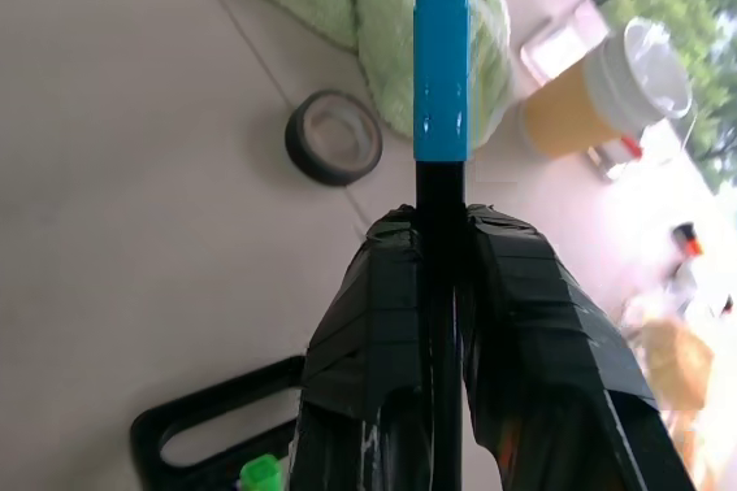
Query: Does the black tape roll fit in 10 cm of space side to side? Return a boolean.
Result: true
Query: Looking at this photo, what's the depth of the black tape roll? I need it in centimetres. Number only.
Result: 27.1
